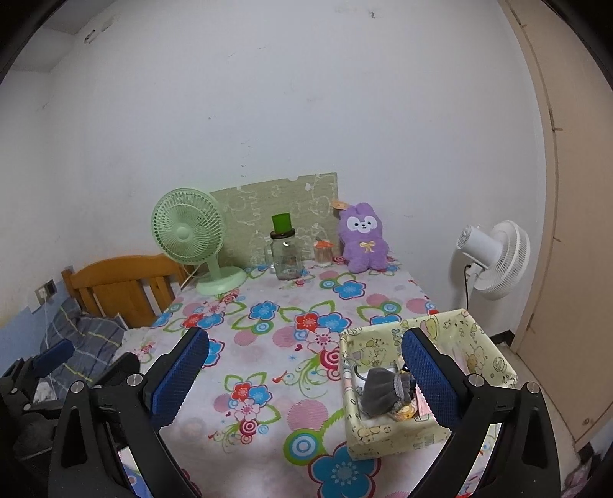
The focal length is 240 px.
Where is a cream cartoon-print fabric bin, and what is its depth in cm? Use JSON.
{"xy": [369, 346], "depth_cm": 30.7}
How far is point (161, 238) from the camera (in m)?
0.567
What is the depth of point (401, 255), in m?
0.813
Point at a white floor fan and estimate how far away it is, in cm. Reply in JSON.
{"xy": [501, 254], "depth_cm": 57.8}
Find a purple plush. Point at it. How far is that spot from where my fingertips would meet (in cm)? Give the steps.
Where the fingertips would meet: pixel (306, 327), depth: about 12.9 cm
Purple plush: pixel (360, 227), depth: about 67.6 cm
Ahead = object depth - fingertip depth = 67.6 - 12.9 = 54.7 cm
Right of the fingertips: about 16.4 cm
Down from the fingertips: about -14.0 cm
Total distance = sqrt(ahead^2 + right^2 + down^2) = sqrt(54.7^2 + 16.4^2 + (-14.0)^2) = 58.8 cm
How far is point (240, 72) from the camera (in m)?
0.572
